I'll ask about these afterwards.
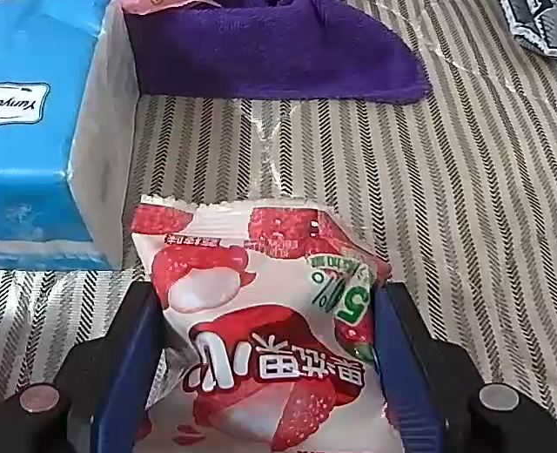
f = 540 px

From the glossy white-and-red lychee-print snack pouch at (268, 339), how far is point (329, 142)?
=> 11.8cm
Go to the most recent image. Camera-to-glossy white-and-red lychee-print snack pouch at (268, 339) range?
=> 10.3cm
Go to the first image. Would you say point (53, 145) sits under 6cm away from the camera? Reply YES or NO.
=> NO
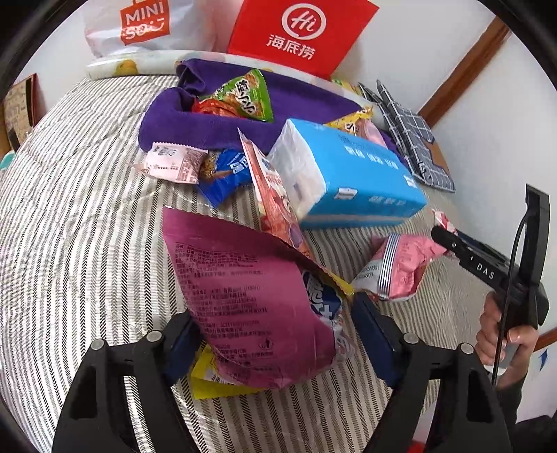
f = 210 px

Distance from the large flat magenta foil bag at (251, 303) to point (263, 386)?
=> 4.2cm
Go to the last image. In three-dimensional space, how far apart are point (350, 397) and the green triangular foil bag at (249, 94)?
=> 30.1cm
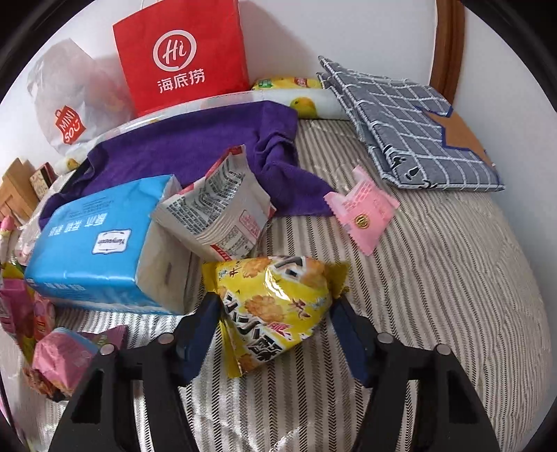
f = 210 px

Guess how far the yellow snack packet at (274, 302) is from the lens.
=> 9.0cm
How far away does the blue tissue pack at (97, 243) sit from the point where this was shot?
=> 9.1cm
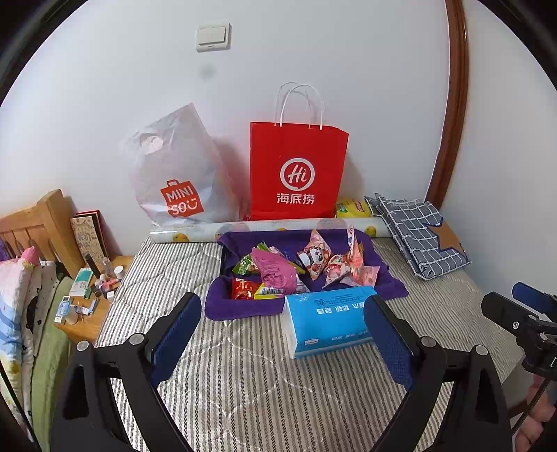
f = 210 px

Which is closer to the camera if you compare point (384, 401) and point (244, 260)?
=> Point (384, 401)
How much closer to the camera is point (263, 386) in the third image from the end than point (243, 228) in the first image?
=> 4.0cm
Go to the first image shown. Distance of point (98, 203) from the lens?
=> 15.0cm
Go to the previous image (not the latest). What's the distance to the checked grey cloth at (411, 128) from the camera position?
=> 21.9cm
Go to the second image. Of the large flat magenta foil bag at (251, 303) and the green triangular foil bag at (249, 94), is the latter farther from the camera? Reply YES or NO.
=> YES
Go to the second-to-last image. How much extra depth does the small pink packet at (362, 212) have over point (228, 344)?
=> 4.2cm
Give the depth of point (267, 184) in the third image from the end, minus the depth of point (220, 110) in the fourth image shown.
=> -32.6cm
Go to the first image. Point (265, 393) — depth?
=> 10.0cm
